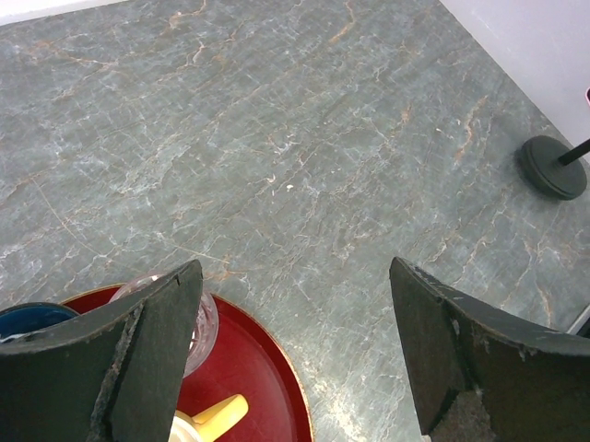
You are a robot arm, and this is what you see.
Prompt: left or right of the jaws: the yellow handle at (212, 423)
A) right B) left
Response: B)

